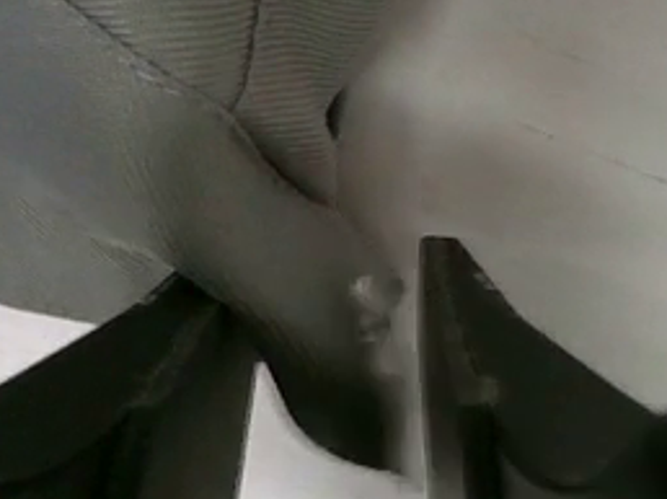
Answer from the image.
### Distance of the spot at pixel [606, 192] from the lens (inches)? Reply in plain English.
The camera is separated from the spot at pixel [606, 192] by 6.3 inches.

### How much more depth does the spot at pixel [614, 327] have than the spot at pixel [96, 184] (inches)? Reply in plain English.
Measured from the camera, the spot at pixel [614, 327] sits behind the spot at pixel [96, 184] by 1.1 inches.

### Report the depth value at the spot at pixel [476, 477]. [inches] Reply in plain English.
The camera sees the spot at pixel [476, 477] at a depth of 2.8 inches.

### From this vantage point, how far off is the spot at pixel [660, 21] (inches)? Reply in plain English.
The distance from the camera to the spot at pixel [660, 21] is 5.6 inches.

